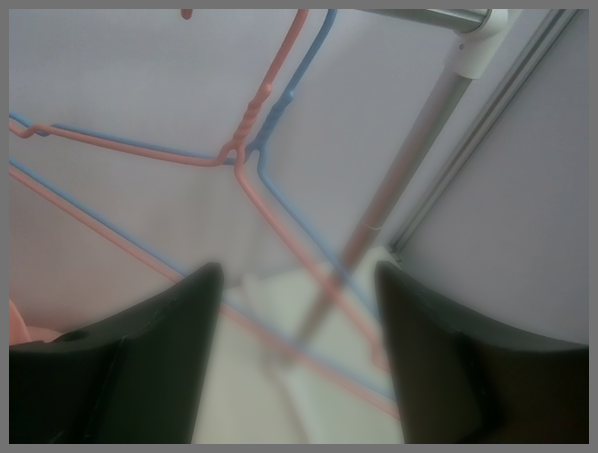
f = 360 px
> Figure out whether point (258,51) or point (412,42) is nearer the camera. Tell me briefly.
That would be point (258,51).
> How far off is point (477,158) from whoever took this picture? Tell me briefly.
Its depth is about 72.3 cm.
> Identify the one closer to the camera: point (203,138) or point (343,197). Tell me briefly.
Point (203,138) is nearer.
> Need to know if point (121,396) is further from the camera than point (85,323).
No
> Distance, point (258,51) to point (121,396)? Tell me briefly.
Straight line: 36.6 cm.
